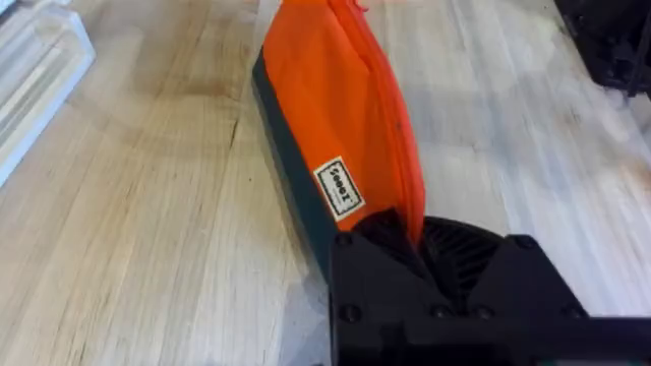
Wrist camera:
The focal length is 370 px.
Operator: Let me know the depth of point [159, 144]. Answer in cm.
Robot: About 26.9 cm.
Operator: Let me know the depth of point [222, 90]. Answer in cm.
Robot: About 30.1 cm.
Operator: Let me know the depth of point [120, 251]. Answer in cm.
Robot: About 23.0 cm.
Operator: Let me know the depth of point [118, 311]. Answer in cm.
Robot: About 21.4 cm.
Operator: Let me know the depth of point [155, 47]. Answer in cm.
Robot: About 31.3 cm.
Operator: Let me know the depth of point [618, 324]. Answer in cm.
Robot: About 9.3 cm.
